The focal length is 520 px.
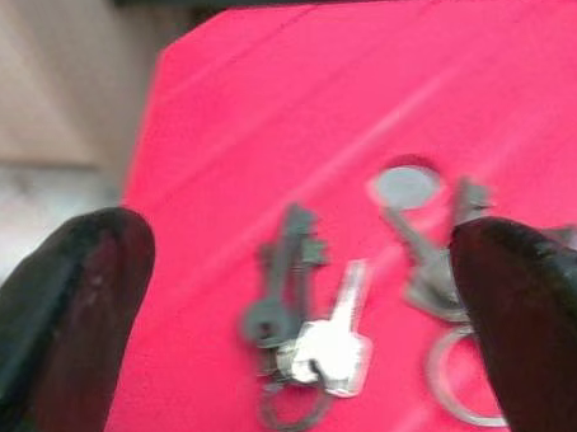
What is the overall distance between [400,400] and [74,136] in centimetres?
61.4

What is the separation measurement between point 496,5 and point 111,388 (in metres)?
0.270

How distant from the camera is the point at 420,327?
0.573 ft

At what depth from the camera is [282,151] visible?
0.235m

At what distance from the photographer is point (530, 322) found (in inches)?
2.93

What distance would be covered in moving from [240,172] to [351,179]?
50 millimetres

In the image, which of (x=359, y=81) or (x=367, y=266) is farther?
(x=359, y=81)

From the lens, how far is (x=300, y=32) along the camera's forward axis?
27.9 cm

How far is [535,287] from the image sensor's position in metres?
0.073

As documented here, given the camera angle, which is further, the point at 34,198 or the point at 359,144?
the point at 34,198

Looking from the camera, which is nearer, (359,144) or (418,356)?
(418,356)

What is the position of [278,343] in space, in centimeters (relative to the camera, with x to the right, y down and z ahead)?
(-0.3, 4.3, 17.2)

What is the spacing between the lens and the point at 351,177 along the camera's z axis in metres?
0.221

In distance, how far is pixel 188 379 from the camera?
0.173m

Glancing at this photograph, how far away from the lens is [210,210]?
22.2 centimetres

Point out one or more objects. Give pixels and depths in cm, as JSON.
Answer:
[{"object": "keys", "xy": [309, 328], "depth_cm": 17.4}]

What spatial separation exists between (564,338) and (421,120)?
0.581 feet

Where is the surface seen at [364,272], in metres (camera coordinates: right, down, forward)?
(0.028, 0.021, 0.191)
